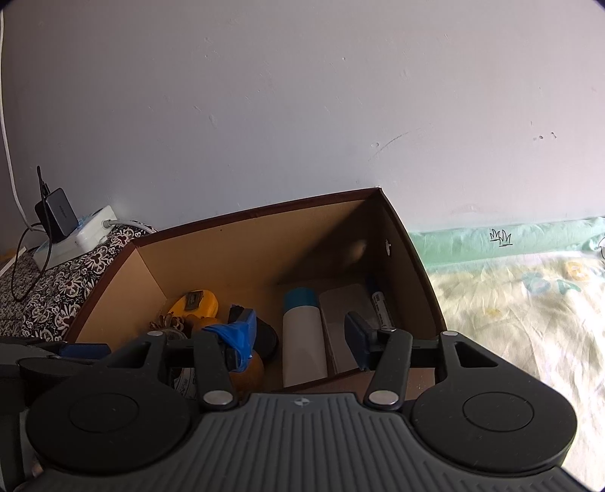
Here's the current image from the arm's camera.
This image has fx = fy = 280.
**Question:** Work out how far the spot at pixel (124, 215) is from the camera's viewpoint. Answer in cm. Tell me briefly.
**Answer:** Around 36.9 centimetres.

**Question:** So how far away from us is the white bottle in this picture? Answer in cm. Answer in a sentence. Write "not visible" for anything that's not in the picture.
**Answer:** I'd estimate 25.5 centimetres.

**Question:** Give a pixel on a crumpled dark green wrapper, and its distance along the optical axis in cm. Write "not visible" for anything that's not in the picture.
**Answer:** not visible

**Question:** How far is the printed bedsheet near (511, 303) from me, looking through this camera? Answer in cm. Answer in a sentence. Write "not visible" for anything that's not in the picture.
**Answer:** The camera is 24.8 centimetres from the printed bedsheet near (511, 303).

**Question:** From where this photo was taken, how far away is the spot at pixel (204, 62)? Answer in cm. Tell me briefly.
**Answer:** Depth: 24.2 centimetres.

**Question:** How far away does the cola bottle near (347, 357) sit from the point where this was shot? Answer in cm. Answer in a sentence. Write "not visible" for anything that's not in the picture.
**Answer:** not visible

